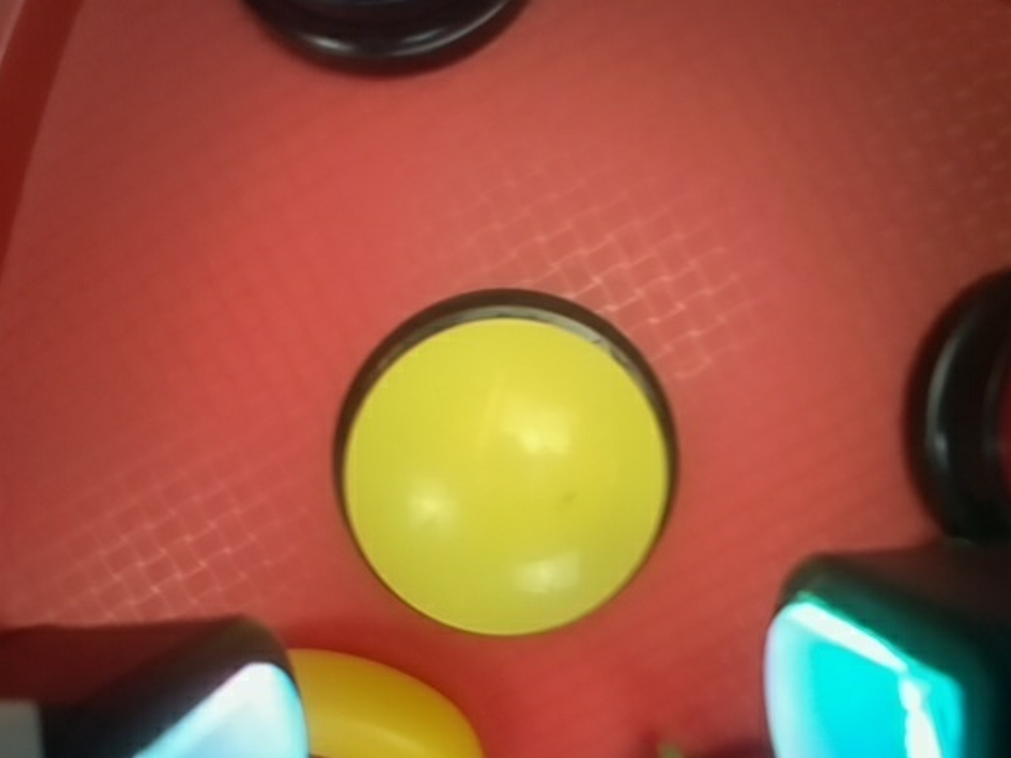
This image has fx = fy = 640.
Moving the toy banana over to the red tray at x=755, y=157 requires a horizontal shift in the frame to the right.
compared to the yellow button, the red tray at x=755, y=157 is more to the right in this shot.
Toward the yellow button, the toy banana must move in the image in this vertical direction: up.
Toward the toy banana, the red tray at x=755, y=157 must move in the image in this vertical direction: down.
